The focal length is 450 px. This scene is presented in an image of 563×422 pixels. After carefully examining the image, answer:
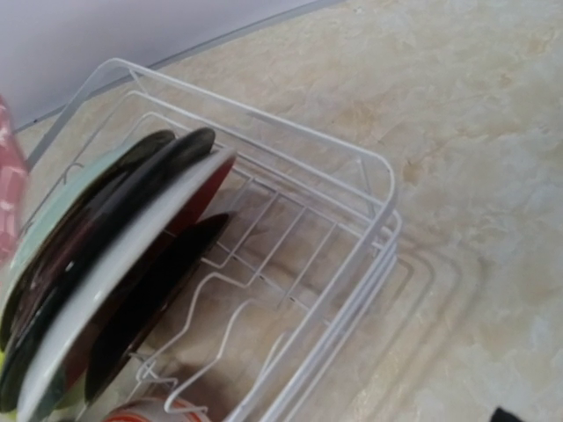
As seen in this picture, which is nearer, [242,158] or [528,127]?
[528,127]

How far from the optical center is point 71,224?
21.3cm

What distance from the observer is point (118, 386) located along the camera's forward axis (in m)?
0.36

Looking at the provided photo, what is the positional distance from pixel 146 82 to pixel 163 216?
41.4cm

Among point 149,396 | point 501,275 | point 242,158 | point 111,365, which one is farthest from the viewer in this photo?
point 242,158

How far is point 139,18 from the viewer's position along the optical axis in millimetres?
526

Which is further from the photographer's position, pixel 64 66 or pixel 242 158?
pixel 64 66

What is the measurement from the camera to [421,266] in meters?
0.30

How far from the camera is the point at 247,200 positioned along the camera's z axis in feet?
1.29

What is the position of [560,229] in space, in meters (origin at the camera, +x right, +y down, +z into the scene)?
(0.192, 0.013, 0.273)

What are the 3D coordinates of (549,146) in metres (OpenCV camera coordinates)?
(0.202, -0.048, 0.301)

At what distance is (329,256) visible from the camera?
1.106 ft

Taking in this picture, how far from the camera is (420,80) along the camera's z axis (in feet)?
1.23

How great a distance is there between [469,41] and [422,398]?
0.998 ft

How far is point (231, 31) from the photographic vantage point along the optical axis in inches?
21.49

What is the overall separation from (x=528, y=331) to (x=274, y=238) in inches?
7.91

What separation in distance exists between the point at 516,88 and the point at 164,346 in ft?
1.18

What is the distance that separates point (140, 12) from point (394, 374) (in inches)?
19.42

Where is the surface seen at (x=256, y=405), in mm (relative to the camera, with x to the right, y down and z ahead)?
(-15, 139, 306)

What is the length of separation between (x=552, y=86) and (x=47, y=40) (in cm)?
58.8

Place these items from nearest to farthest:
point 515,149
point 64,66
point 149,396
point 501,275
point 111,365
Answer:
point 111,365, point 501,275, point 515,149, point 149,396, point 64,66

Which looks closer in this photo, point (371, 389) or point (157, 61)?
point (371, 389)

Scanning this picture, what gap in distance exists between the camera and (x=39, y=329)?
0.18 metres
